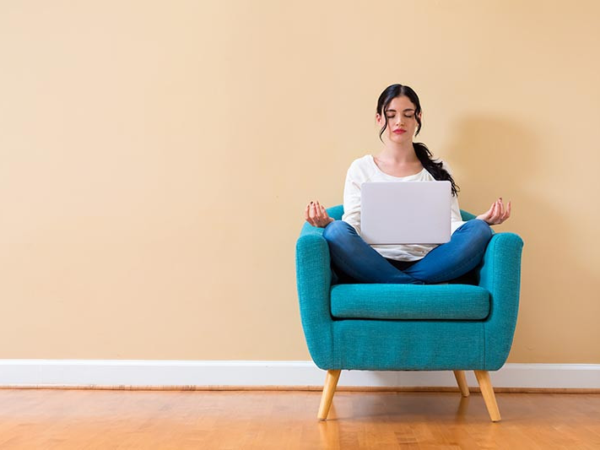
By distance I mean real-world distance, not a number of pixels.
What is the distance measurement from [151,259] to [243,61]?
953mm

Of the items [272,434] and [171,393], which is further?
[171,393]

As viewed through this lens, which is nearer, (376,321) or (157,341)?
(376,321)

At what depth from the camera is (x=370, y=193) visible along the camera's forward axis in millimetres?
2633

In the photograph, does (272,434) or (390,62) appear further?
(390,62)

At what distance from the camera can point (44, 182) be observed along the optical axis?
10.7ft

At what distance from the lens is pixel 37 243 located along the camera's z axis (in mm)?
3264

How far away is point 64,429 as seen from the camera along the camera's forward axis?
237 cm

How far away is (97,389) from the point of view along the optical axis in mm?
3162

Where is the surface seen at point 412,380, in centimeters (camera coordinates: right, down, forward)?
(48, 66, 318)

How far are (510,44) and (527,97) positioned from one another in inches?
9.5

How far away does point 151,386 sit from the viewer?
317cm

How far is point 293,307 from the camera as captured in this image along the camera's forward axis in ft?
10.6

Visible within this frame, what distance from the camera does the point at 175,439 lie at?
224cm

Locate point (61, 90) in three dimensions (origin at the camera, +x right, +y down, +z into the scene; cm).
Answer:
(-105, -59, 327)

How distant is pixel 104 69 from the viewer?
10.7 feet

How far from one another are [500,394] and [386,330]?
2.99ft

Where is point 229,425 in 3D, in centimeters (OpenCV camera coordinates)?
(-23, 66, 245)

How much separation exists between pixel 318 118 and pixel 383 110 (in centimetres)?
34

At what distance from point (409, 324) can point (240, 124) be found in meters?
1.25

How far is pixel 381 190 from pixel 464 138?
2.62ft
